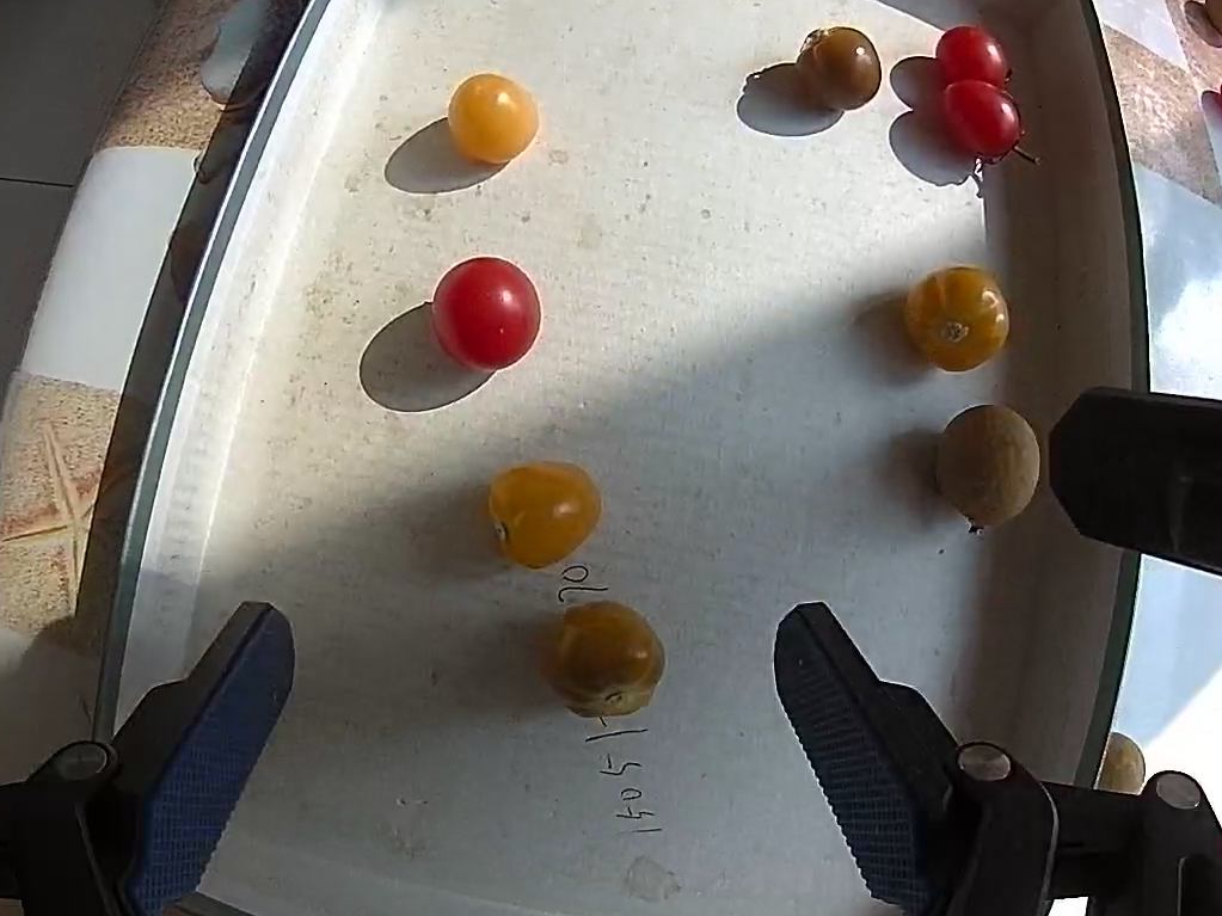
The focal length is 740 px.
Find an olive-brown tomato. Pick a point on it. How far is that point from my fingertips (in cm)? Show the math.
Where the fingertips would meet: at (530, 604), depth ≈ 13.1 cm
Olive-brown tomato: at (607, 658), depth ≈ 13.2 cm
Forward = object depth - fingertip depth = 13.2 - 13.1 = 0.1 cm
Right of the fingertips ≈ 1.4 cm
Down from the fingertips ≈ 1.1 cm
Total distance = √(forward² + right² + down²) = √(0.1² + 1.4² + 1.1²) = 1.8 cm
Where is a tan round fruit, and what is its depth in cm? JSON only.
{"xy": [987, 465], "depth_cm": 13.5}
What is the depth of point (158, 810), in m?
0.064
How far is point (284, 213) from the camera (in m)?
0.162
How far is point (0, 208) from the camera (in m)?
0.799
